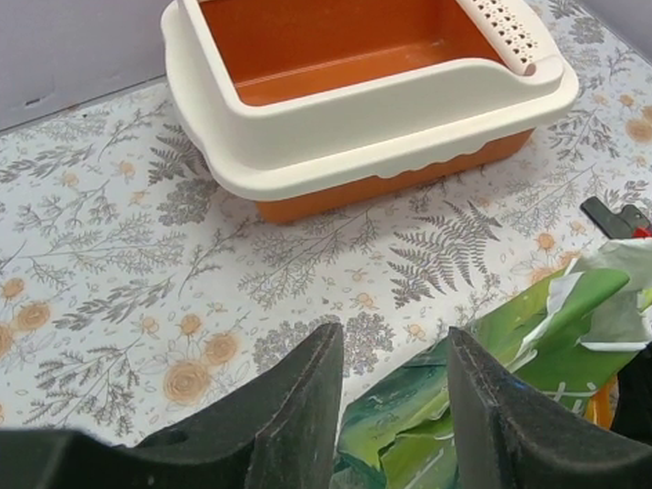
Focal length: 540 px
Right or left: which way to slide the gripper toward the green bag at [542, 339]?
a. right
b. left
a. right
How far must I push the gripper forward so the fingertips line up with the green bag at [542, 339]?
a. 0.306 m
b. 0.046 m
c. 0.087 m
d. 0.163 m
b. 0.046 m
